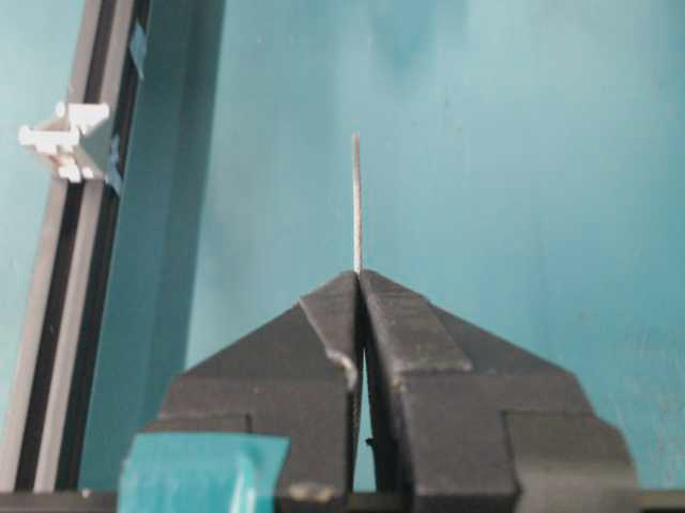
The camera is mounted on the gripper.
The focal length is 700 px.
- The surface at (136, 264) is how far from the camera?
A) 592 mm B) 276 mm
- B
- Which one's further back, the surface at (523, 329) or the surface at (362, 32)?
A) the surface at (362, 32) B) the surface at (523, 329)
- A
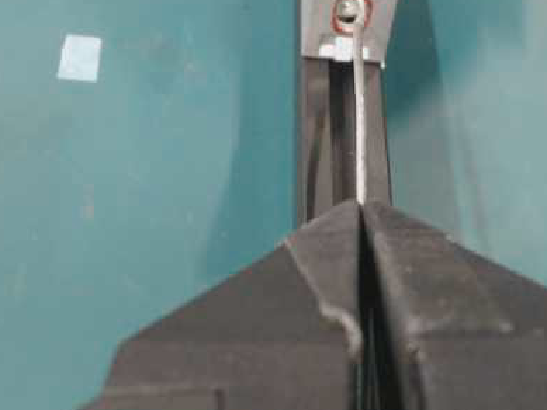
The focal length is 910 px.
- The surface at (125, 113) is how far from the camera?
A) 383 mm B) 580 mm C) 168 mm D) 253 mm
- D
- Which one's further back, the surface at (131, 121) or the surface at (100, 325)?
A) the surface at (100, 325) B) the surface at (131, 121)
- B
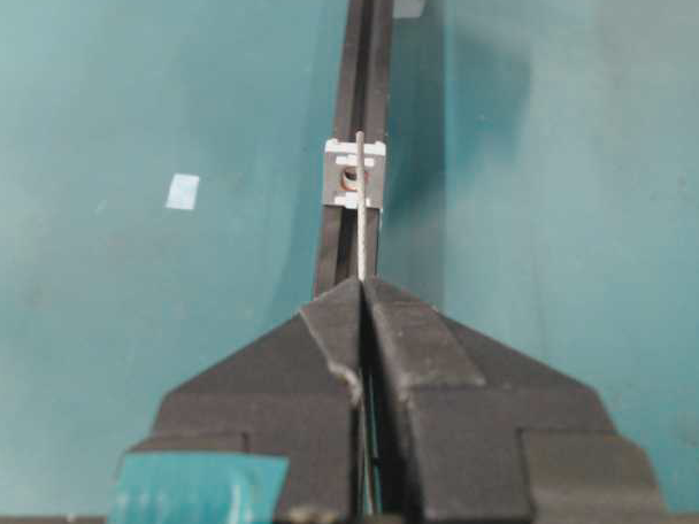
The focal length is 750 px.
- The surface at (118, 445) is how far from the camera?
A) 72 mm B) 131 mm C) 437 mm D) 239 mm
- D
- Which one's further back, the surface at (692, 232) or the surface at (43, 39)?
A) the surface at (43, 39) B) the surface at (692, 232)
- A
